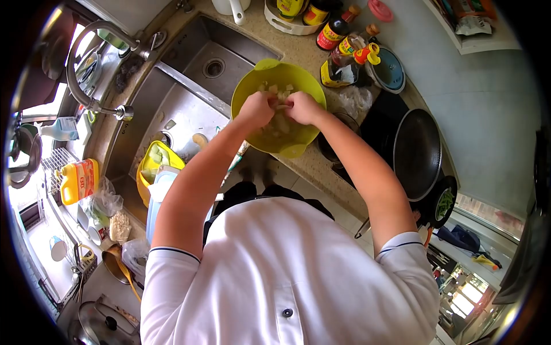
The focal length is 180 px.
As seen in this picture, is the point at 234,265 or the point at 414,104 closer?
the point at 234,265

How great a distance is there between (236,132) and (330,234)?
0.26 meters

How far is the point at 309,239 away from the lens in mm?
276

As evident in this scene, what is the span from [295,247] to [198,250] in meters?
0.16

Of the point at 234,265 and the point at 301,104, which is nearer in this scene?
the point at 234,265

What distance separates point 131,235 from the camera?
0.51m

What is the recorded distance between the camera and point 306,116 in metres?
0.38

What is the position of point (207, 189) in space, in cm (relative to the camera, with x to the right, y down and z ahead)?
(-12.6, 3.4, 29.3)

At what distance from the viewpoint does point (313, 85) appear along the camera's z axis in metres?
0.42

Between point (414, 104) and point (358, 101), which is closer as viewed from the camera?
point (358, 101)

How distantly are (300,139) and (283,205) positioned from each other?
20.7cm

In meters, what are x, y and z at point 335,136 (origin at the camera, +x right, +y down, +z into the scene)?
(0.115, -0.068, 0.344)

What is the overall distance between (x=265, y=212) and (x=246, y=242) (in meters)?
0.09

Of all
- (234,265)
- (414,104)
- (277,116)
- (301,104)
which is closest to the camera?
(234,265)

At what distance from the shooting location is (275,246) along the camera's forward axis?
262 mm

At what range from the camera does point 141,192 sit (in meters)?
0.60

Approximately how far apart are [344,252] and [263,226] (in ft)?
0.49

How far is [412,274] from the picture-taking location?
0.523ft

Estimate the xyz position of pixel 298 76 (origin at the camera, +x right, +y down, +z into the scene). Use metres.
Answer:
(0.052, -0.247, 0.420)

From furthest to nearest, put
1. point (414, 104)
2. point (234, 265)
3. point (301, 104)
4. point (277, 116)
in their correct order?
point (414, 104) → point (277, 116) → point (301, 104) → point (234, 265)

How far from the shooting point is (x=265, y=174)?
129.7 centimetres

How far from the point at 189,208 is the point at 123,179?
761 millimetres

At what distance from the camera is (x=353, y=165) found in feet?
1.09
